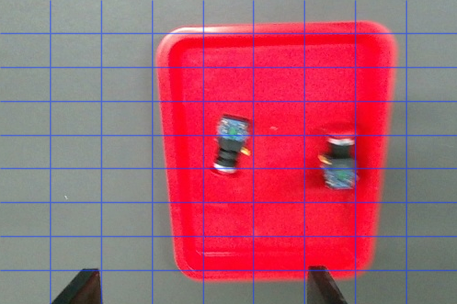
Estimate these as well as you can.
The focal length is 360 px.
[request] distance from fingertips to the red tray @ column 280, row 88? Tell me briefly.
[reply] Around 12.5 inches, I'd say.
